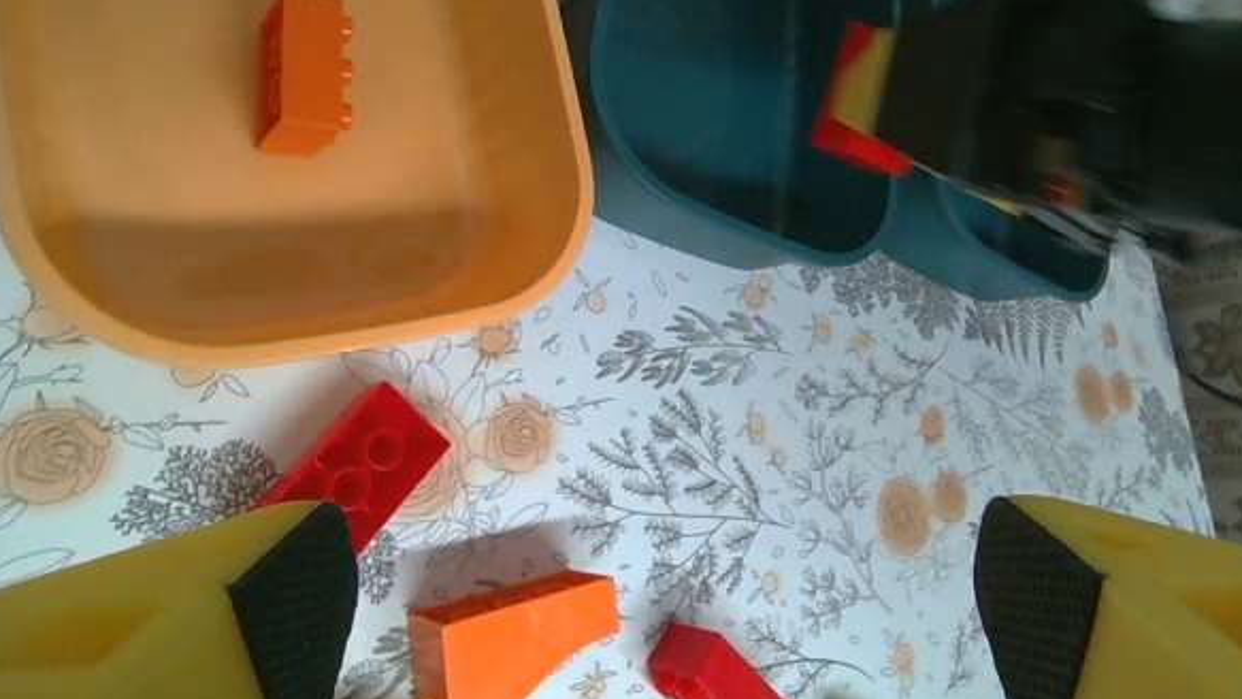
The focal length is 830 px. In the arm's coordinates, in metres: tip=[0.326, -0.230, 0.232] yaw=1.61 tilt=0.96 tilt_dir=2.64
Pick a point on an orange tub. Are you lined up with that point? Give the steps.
Orange tub: at (173, 254)
Spot straight below the gripper: (259, 529)
Offset right in the image ~ -0.037 m
Offset up in the image ~ 0.083 m
Image right, in the arm's axes = (cos(yaw), sin(yaw)) = (cos(1.61), sin(1.61)) = (-0.039, 0.999)
Image up, in the arm's axes = (-sin(yaw), cos(yaw)) = (-0.999, -0.039)
Move = offset right * image right + offset up * image up = -0.037 * (-0.039, 0.999) + 0.083 * (-0.999, -0.039) = (-0.081, -0.040) m
New position = tip + move = (0.326, -0.230) + (-0.081, -0.040) = (0.245, -0.270) m
Length of the move = sqrt((-0.081)**2 + (-0.040)**2) = 0.090 m
Lined up (within 0.02 m)? 0.090 >= 0.02, so no
